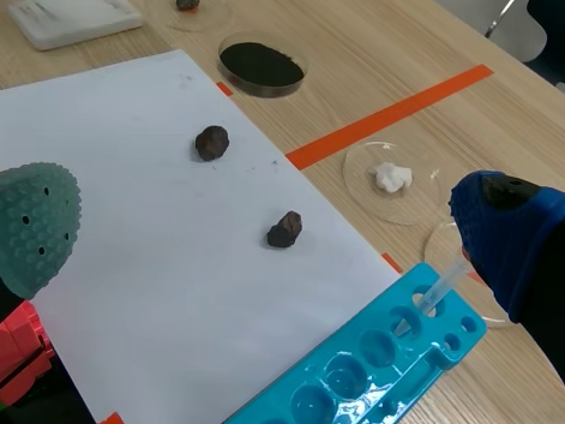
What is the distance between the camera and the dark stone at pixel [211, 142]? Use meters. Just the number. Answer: 0.362
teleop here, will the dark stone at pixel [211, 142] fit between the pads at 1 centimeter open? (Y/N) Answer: N
